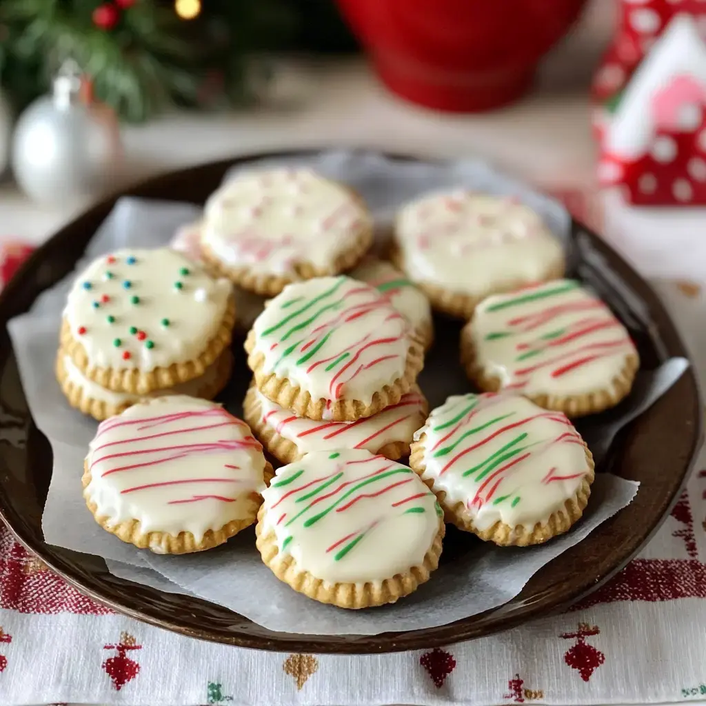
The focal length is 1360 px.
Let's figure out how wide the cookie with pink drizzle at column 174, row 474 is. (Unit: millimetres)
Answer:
65 millimetres.
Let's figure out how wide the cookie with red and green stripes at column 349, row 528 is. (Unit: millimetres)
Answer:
62 millimetres.
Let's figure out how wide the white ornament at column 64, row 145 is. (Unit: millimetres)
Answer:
61 millimetres.
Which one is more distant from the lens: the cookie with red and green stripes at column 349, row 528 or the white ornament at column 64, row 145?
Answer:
The white ornament.
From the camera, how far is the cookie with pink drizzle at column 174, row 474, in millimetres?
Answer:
477 millimetres.
